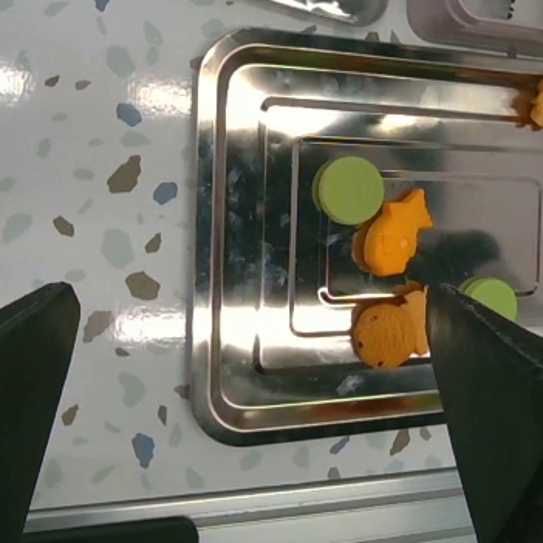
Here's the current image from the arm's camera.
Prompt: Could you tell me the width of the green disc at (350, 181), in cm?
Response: 4.6

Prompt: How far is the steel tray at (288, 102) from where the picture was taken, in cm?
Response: 38.7

